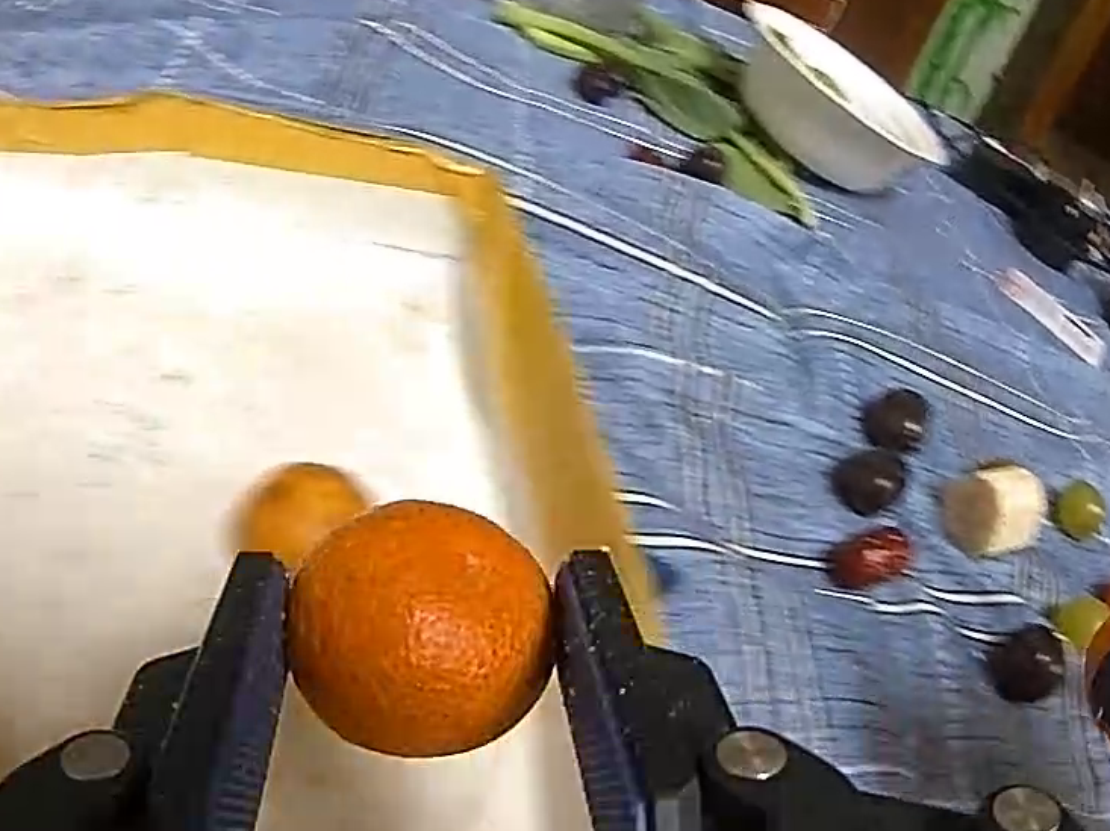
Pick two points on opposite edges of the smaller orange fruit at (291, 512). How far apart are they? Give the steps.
Physical size ≈ 3.0 cm
Edges: (242, 552), (344, 471)
Apparent size = √((344 - 242)² + (552 - 471)²) = 130 px
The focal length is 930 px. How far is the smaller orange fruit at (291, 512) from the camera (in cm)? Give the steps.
Depth = focal length × physical size / apparent size = 930 × 3.0 / 130 = 21.5 cm
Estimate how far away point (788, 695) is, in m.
0.22
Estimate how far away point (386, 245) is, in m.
0.32
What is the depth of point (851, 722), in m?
0.21
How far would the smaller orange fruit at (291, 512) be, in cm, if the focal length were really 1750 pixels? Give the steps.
Depth = focal length × physical size / apparent size = 1750 × 3.0 / 130 = 40.4 cm
